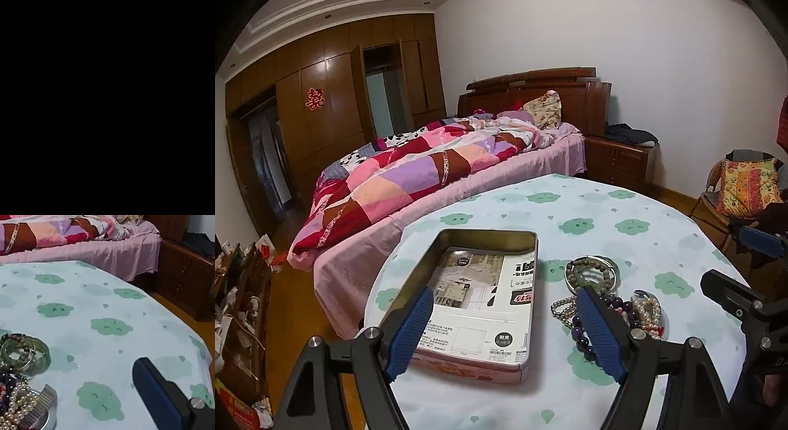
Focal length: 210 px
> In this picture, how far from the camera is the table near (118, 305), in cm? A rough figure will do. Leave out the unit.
41
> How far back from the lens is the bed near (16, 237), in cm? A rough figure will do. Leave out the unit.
94
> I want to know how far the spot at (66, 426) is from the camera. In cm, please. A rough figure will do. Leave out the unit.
20
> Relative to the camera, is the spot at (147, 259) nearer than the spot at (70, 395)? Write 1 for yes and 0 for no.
0
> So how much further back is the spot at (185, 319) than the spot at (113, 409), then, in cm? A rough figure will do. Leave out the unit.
130
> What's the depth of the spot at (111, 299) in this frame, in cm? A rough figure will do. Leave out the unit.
42
